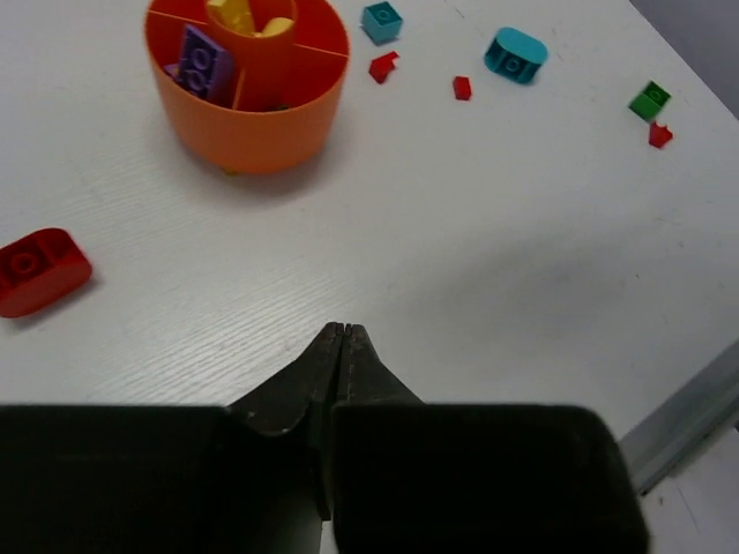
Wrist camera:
Suppose the glossy red plastic lego brick located at (x=44, y=266) gets nudged to the right in the picture; would it end up more centred? Format: JSON
Answer:
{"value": "yes"}
A sideways reach starts at the purple brick located at (x=206, y=64) and ends at the glossy red plastic lego brick located at (x=44, y=266). Which image direction is that, right or left? Format: JSON
Answer:
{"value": "left"}
A caption banner slides in from one edge of the photo. From which edge, bottom or top, must it come to cover the glossy red plastic lego brick located at (x=44, y=266) before the purple brick located at (x=206, y=64)? Format: JSON
Answer:
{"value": "bottom"}
Pulling the purple brick located at (x=206, y=64) to centre it in the picture: is the trailing edge its right or left side? Format: JSON
Answer:
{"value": "left"}
